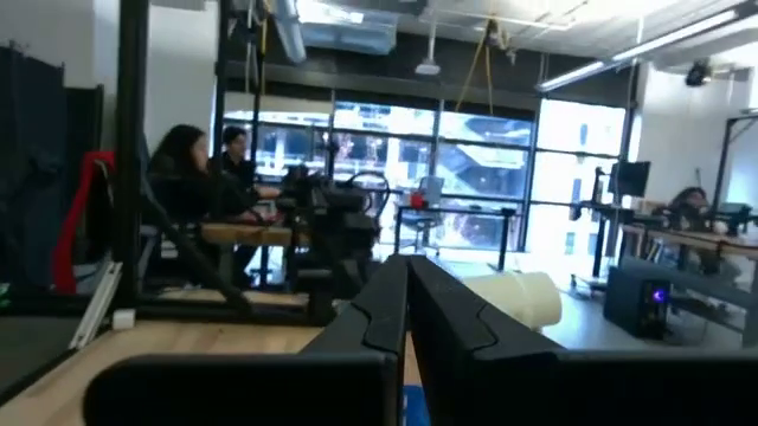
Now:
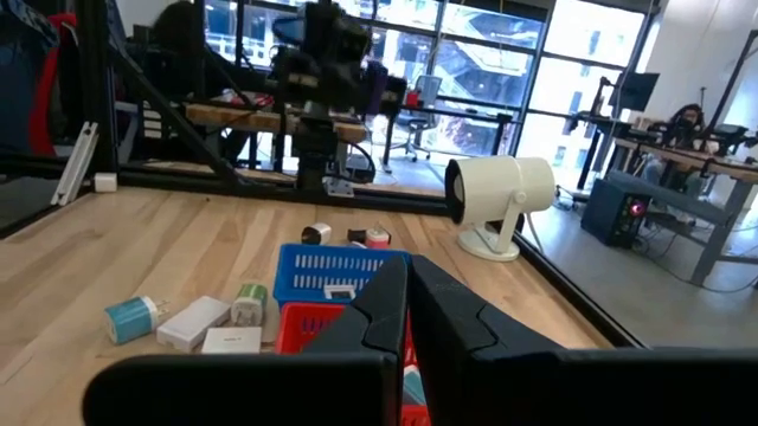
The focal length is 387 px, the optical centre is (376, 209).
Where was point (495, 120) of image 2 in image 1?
[500, 214]
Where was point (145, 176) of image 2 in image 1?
[161, 309]
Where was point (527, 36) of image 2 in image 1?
[520, 133]
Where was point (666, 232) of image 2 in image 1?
[696, 319]
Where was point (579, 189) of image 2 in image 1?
[595, 277]
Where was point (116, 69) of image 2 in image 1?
[143, 213]
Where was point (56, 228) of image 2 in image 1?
[72, 376]
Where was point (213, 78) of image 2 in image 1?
[228, 200]
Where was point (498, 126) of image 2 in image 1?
[503, 219]
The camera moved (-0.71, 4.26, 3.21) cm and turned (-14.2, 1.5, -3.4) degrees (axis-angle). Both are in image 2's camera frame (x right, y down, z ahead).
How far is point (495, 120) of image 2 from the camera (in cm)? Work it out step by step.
In image 1: (500, 214)
Lens distortion: small
Corrected for the turn = (500, 214) rotated by (14.2, -1.5, 3.4) degrees = (494, 124)
Shift in y = 124 - 120 = 4 px, too small to triangulate
Depth: about 429.2 cm
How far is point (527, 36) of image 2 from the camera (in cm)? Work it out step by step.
In image 1: (520, 133)
Lens distortion: small
Corrected for the turn = (520, 133) rotated by (14.2, -1.5, 3.4) degrees = (527, 37)
Shift in y = 37 - 36 = 1 px, too small to triangulate
Depth: about 421.3 cm
